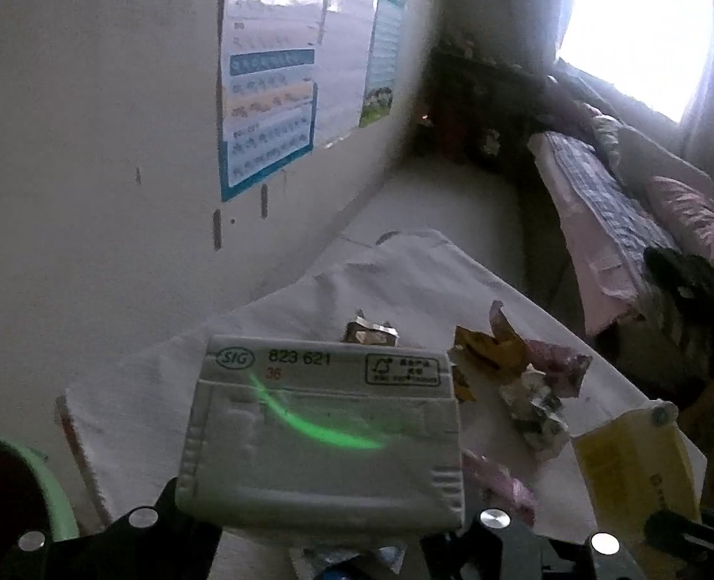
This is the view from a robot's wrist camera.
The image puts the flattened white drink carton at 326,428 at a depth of 7.6 cm.
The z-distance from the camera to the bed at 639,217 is 91.3 cm.
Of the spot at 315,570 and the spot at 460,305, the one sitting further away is the spot at 460,305.
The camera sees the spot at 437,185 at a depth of 199.5 cm.
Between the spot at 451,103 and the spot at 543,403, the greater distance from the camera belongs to the spot at 451,103.
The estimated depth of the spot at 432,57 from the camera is 204.9 cm.
